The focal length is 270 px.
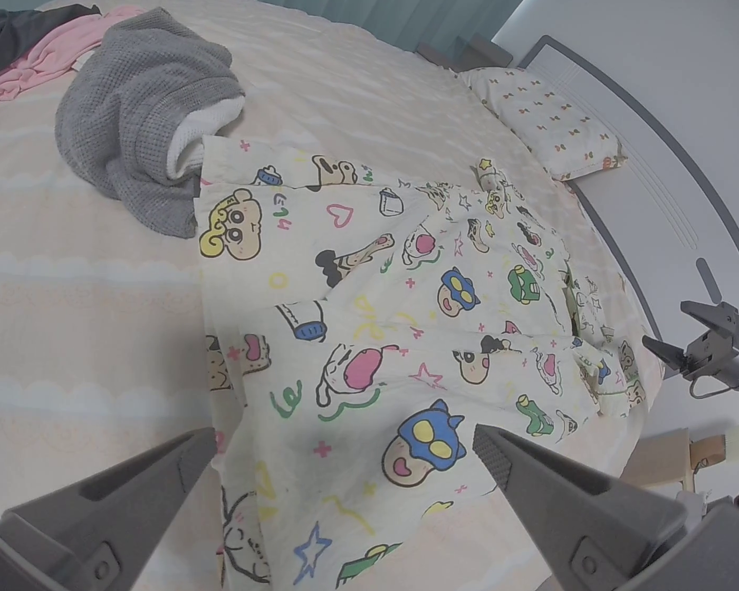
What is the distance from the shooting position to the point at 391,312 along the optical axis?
186mm

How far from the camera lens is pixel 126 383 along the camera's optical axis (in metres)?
0.10

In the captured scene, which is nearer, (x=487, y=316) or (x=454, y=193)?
(x=487, y=316)

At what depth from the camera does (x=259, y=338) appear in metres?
0.13

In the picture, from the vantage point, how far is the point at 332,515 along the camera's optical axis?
0.11 metres

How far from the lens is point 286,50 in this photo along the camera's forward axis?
1.264 ft

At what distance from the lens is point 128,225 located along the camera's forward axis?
5.48 inches

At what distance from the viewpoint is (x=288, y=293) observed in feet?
0.54

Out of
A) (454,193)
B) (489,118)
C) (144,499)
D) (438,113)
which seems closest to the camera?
(144,499)

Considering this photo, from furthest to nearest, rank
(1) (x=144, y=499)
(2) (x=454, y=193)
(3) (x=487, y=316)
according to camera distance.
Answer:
(2) (x=454, y=193) > (3) (x=487, y=316) > (1) (x=144, y=499)

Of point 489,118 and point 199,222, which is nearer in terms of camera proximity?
point 199,222

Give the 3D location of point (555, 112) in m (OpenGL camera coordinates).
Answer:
(0.726, 0.693, -0.820)

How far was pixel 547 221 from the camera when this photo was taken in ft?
1.65

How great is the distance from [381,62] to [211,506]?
88.1 centimetres

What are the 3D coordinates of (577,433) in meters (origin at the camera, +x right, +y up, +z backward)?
(0.236, -0.151, -0.246)

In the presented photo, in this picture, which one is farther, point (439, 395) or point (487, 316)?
point (487, 316)

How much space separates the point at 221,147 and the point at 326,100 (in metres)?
0.27

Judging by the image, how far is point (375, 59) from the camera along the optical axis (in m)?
0.59

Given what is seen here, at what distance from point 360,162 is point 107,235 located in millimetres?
243

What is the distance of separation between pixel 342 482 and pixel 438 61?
1.72 meters

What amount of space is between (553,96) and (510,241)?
1.08 meters

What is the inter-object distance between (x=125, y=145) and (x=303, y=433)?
0.637 feet

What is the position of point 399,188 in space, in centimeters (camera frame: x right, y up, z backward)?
(3.0, 10.3, -25.5)
